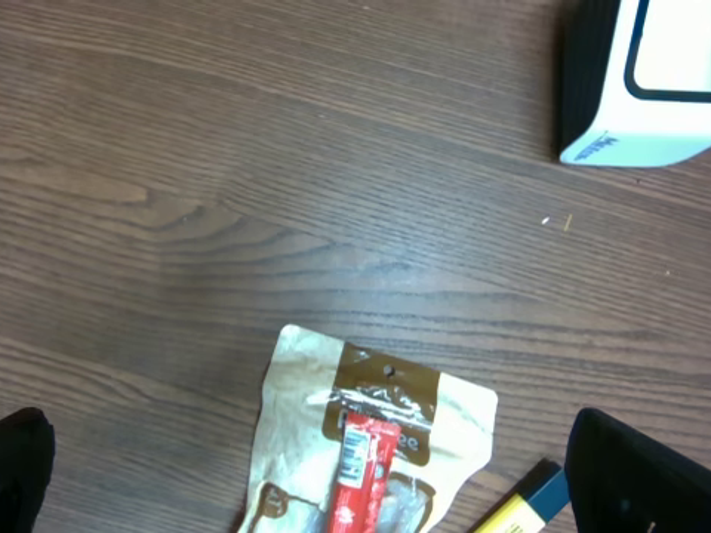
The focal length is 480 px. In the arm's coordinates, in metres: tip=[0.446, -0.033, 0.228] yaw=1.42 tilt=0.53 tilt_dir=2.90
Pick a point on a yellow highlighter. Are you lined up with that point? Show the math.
Yellow highlighter: at (532, 505)
Going straight down, the gripper lands at: (282, 341)
Error right in the image ≈ 0.167 m
Error up in the image ≈ -0.104 m
Image right, in the arm's axes = (cos(yaw), sin(yaw)) = (cos(1.42), sin(1.42)) = (0.150, 0.989)
Image up, in the arm's axes = (-sin(yaw), cos(yaw)) = (-0.989, 0.150)
Move = error right · image right + error up · image up = 0.167 · (0.150, 0.989) + (-0.104) · (-0.989, 0.150) = (0.128, 0.150) m
Target = tip + move = (0.446, -0.033) + (0.128, 0.150) = (0.574, 0.117) m
Length of the move = √(0.128² + 0.150²) = 0.197 m
Lined up (within 0.02 m)? 0.197 ≥ 0.02, so no
